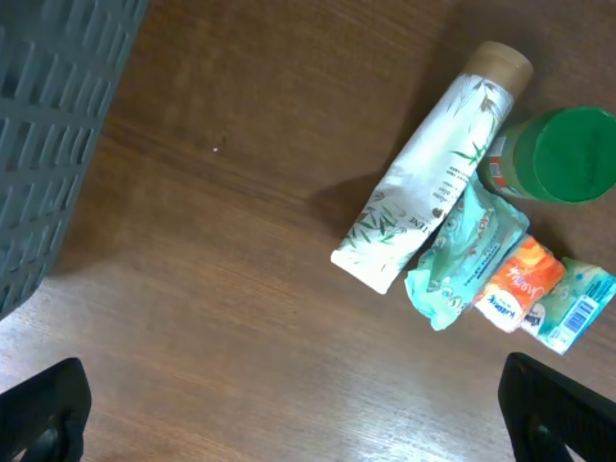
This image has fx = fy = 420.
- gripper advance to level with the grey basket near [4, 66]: 11.4 centimetres.
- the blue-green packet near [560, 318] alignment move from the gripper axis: 21.2 centimetres right and 13.8 centimetres down.
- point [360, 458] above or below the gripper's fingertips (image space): Below.
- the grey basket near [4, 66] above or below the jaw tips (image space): Above.
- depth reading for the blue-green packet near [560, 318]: 33.4 centimetres.
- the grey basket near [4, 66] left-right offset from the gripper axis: 12.2 centimetres left.
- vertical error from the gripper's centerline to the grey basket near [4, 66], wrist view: 5.9 centimetres up.
